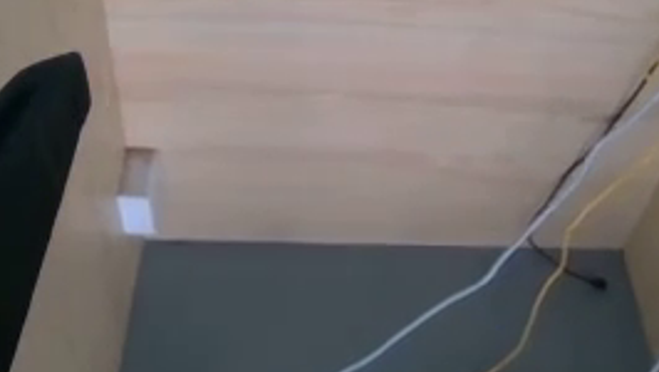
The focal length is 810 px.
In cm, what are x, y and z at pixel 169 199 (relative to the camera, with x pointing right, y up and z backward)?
(-22.4, -1.9, -114.5)

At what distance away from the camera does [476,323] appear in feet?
3.858

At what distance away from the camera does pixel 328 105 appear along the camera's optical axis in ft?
3.307

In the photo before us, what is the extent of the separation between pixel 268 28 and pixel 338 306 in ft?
1.456

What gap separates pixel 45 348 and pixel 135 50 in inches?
13.38

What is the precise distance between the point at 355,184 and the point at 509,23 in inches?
12.92

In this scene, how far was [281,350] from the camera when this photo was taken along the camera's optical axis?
1137 millimetres

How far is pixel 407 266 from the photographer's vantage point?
121.4 centimetres

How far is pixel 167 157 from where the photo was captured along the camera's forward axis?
1074 millimetres

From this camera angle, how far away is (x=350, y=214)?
1185 mm

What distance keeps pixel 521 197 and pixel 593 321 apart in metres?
0.207

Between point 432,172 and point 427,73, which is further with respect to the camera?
point 432,172

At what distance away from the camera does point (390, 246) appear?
123.0cm

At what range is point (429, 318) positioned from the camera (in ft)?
3.850

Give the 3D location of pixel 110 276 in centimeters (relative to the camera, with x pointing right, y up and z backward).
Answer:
(-27.0, -11.0, -101.5)

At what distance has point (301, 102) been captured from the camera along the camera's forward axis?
1003 millimetres

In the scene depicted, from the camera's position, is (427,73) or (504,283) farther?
(504,283)

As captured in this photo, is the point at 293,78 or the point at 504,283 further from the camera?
the point at 504,283

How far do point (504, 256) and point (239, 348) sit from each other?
40.9 cm

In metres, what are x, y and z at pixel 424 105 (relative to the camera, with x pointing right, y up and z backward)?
(0.116, 0.099, -1.013)

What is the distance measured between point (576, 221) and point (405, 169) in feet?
0.928
